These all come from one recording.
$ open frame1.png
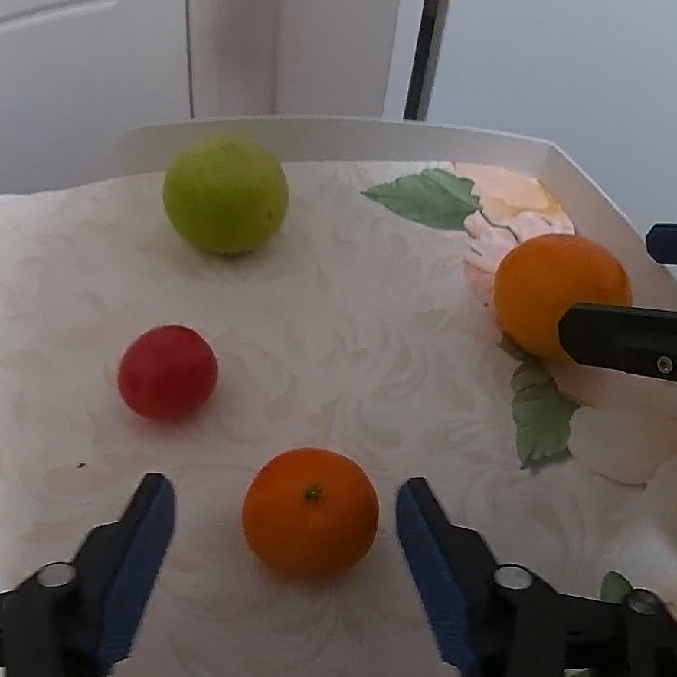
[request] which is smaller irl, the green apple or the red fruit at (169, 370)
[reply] the red fruit
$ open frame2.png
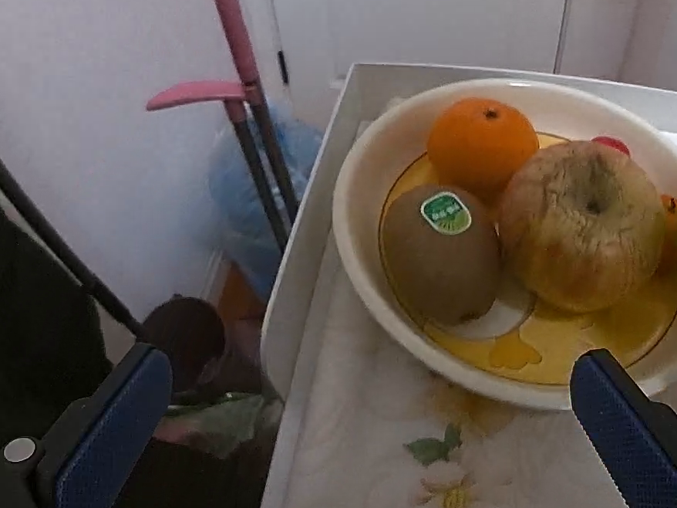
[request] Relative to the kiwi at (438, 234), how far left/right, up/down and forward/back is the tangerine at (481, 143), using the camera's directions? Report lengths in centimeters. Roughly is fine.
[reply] right 3 centimetres, then up 4 centimetres, then forward 3 centimetres
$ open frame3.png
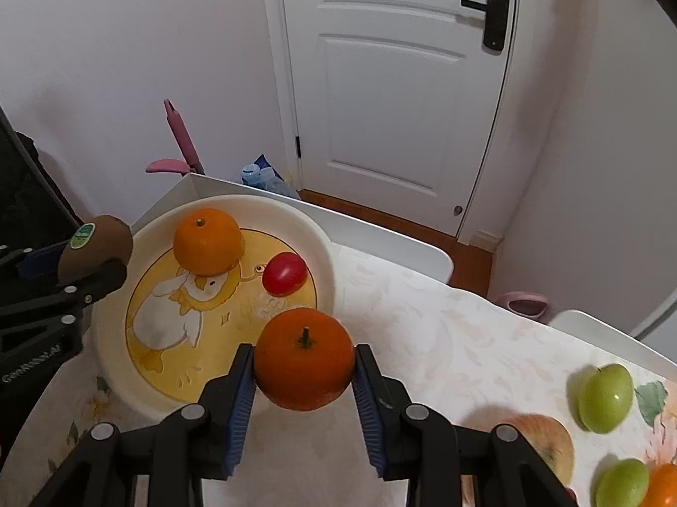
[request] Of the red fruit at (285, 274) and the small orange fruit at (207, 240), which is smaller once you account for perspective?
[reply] the red fruit
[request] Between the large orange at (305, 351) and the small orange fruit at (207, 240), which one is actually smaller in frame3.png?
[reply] the large orange
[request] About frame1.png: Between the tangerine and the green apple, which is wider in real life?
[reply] the green apple
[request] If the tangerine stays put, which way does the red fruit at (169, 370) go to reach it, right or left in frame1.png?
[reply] right
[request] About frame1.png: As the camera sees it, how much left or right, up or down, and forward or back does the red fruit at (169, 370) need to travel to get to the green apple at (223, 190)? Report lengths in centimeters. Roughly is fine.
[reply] right 1 centimetre, then up 7 centimetres, then forward 4 centimetres
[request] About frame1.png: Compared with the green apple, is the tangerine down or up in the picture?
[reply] down
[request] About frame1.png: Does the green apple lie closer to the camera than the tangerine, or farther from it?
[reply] farther
